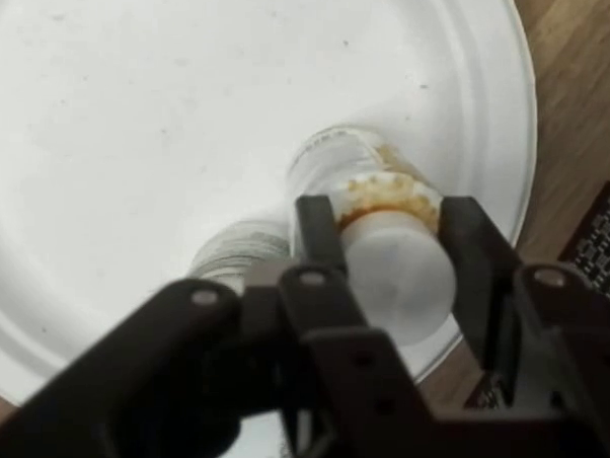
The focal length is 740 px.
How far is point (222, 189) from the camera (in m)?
0.254
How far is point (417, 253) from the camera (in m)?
0.162
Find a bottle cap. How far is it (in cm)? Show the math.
Position in the image: (397, 259)
Edge pixels: (368, 214), (431, 332)
Size in pixels = √((431 − 368)² + (332 − 214)²) = 134 px
True size ≈ 2.9 cm
Distance from the camera = focal length × true size / size in pixels = 740 × 2.9 / 134 = 16.0 cm
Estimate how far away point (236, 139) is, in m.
0.251
